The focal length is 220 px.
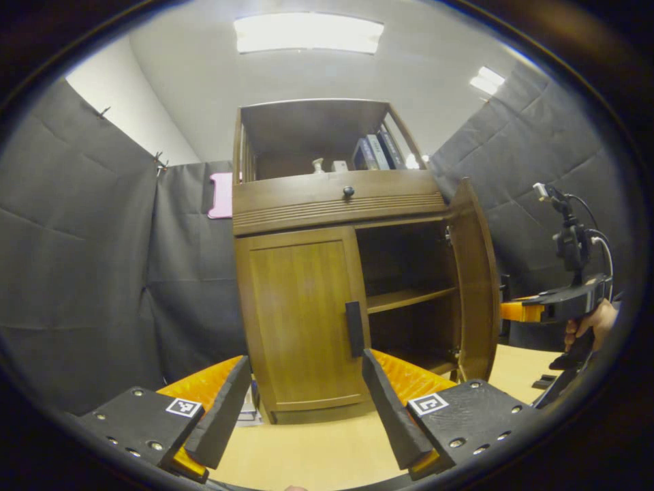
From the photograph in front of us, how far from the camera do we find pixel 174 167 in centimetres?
99.5

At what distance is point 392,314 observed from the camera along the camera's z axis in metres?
0.715

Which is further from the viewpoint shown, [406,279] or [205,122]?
[205,122]

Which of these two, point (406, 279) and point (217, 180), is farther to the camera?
point (217, 180)

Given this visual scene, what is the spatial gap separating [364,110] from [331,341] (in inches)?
33.00

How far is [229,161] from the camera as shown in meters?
1.108

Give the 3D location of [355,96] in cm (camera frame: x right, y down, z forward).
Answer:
(29.3, -147.5, 148.3)

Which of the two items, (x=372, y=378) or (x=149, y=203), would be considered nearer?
(x=372, y=378)

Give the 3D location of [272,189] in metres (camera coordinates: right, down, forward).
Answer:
(-0.117, -0.139, 0.453)

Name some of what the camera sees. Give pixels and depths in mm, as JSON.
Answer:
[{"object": "wooden shoe cabinet", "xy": [338, 204], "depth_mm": 460}, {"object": "dark vertical handle", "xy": [354, 329], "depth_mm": 389}]

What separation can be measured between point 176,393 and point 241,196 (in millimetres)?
445

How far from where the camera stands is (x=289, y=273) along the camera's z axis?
41.7 cm

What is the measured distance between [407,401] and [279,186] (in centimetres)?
47.0

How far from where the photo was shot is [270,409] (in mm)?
338

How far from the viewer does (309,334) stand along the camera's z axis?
0.399 m

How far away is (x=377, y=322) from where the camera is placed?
70.3cm

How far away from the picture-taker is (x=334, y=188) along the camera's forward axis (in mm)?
469

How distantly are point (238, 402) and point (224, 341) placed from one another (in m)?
0.899
